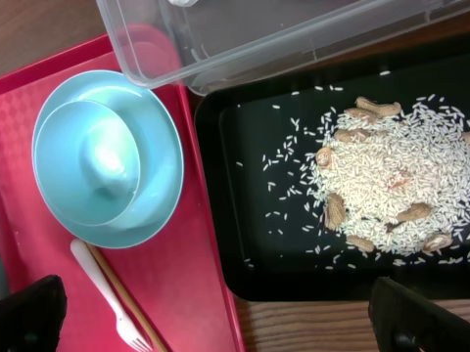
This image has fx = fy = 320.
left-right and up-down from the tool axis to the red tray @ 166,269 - 5.6 cm to the left, 16.7 cm down
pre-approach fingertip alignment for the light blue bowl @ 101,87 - 12.1 cm to the left, 1.8 cm up
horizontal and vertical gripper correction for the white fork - 10.7 cm to the left, 24.3 cm down
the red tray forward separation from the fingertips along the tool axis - 20.1 cm
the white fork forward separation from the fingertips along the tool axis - 18.8 cm
